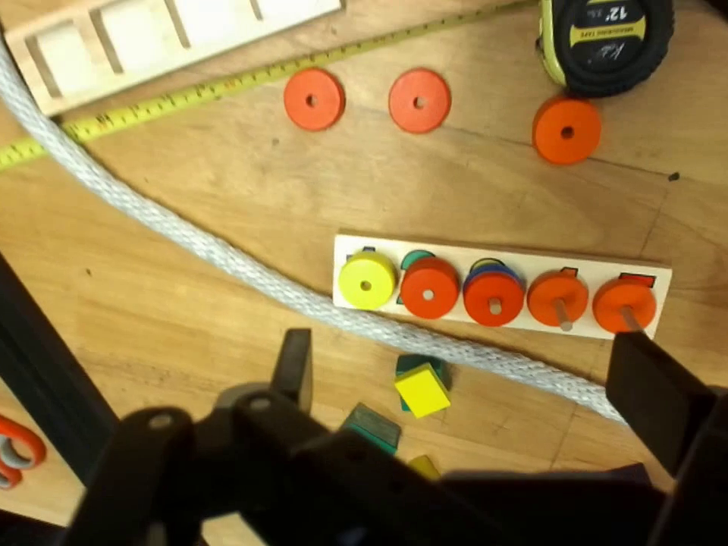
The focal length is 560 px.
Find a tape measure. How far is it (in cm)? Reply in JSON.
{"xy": [607, 45], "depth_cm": 28.1}
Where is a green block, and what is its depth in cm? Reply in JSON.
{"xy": [405, 367], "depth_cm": 39.7}
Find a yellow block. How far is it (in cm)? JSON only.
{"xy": [423, 390], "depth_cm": 38.4}
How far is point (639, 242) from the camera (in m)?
0.35
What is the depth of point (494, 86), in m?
0.33
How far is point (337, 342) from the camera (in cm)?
42.2
